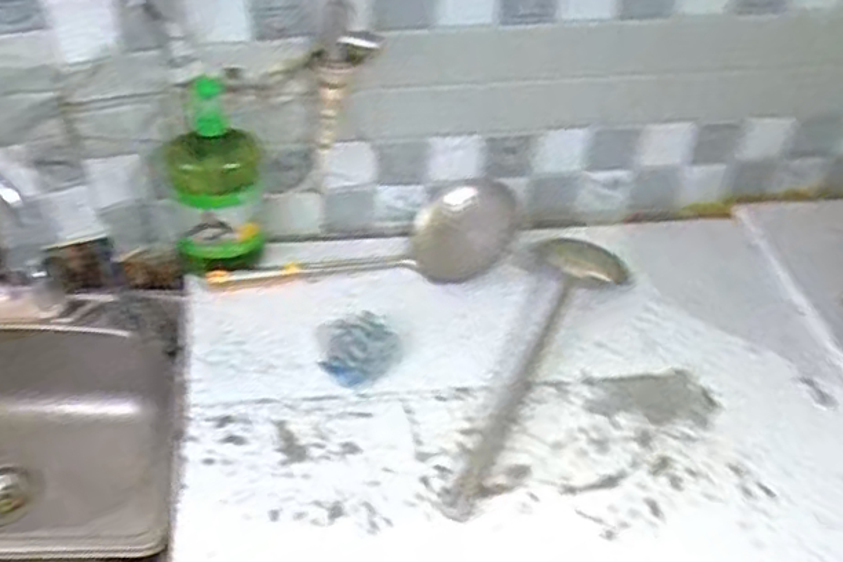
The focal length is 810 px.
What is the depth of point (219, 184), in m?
1.007
